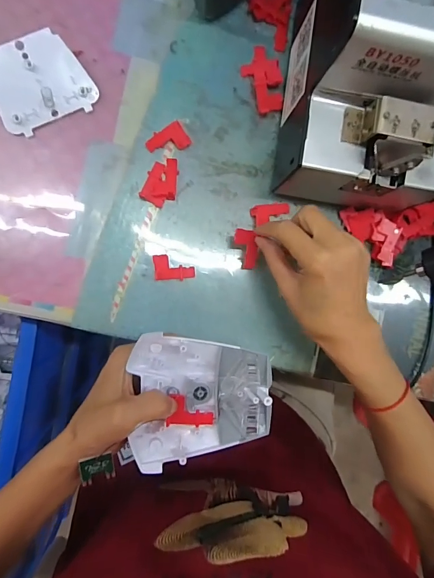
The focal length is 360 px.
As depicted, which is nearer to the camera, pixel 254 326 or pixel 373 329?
pixel 373 329

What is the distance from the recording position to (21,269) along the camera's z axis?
318mm

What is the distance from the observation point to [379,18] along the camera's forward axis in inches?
7.92

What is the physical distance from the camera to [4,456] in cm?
37.5

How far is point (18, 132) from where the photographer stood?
12.31 inches

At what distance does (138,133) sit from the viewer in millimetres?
328

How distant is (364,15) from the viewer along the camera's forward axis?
20.0 cm

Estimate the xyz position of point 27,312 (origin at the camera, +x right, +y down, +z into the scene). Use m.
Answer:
(-0.169, 0.021, 0.320)

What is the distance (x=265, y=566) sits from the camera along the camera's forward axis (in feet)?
0.755

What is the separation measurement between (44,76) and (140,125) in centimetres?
8.7

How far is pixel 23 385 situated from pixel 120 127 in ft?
0.931

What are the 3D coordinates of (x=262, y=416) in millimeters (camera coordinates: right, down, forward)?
(36, 101, 285)

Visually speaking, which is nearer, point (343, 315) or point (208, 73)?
point (343, 315)

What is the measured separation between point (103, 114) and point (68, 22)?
85 mm

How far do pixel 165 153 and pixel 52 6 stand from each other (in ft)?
0.526

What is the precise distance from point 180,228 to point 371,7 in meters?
0.206

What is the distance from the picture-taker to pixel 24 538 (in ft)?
0.978

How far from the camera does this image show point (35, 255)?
0.319 meters

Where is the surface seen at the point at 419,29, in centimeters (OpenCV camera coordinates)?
(11.5, -14.8, 20.4)

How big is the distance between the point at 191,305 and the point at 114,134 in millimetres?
171

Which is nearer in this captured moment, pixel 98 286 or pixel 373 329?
pixel 373 329
